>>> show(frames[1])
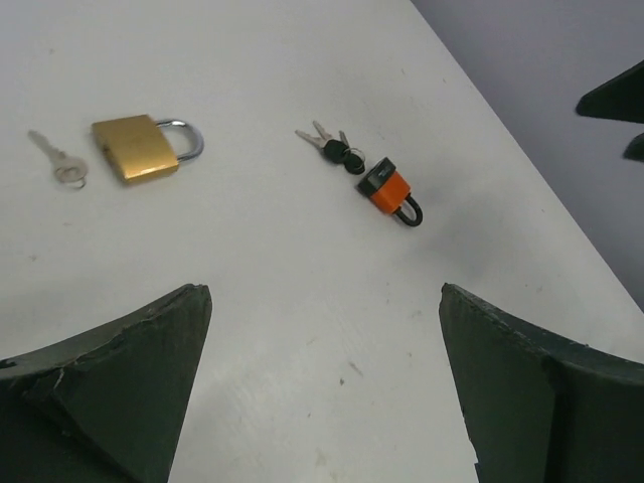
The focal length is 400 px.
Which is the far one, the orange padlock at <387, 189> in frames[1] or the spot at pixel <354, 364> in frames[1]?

orange padlock at <387, 189> in frames[1]

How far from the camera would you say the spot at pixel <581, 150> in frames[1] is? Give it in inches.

23.6

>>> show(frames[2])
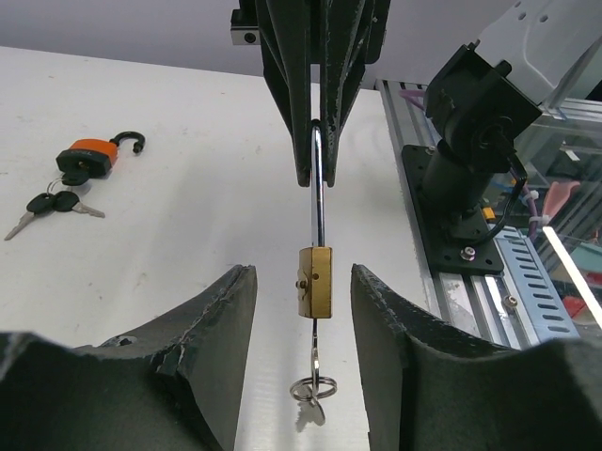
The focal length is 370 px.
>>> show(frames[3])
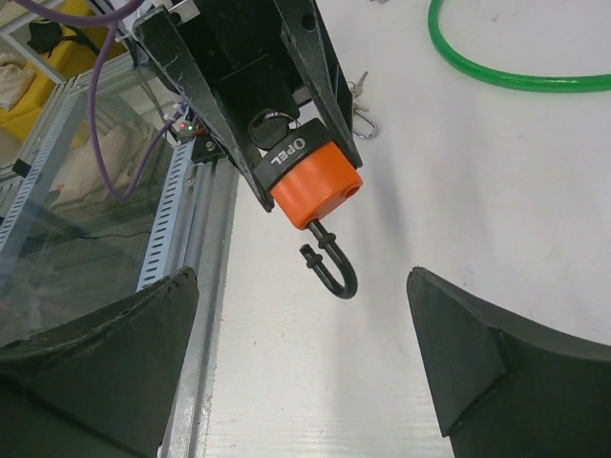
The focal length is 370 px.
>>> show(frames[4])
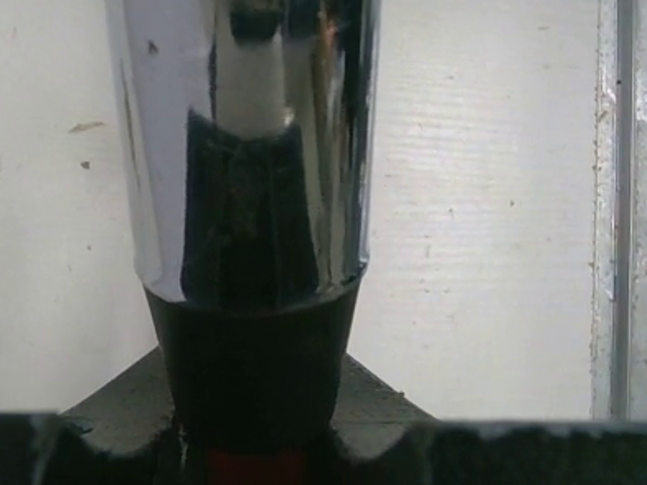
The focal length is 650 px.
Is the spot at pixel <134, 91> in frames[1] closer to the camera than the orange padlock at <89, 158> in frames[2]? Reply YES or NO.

YES

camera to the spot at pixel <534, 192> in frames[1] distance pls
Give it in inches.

22.4

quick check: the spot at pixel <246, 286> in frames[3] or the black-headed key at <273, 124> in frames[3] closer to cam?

black-headed key at <273, 124> in frames[3]

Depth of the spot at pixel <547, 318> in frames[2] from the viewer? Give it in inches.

12.3

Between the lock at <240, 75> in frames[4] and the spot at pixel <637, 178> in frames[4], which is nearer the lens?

lock at <240, 75> in frames[4]

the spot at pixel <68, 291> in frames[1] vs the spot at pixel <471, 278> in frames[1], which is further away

spot at pixel <471, 278> in frames[1]

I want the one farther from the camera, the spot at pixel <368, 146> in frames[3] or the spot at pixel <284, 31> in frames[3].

spot at pixel <368, 146> in frames[3]

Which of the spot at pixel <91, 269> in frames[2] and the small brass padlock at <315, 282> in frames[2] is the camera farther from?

spot at pixel <91, 269> in frames[2]

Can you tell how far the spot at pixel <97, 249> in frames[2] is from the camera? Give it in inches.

12.3

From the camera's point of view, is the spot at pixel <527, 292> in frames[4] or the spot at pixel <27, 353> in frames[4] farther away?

spot at pixel <527, 292> in frames[4]

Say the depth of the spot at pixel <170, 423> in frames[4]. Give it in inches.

3.0

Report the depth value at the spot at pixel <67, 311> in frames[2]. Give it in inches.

10.6

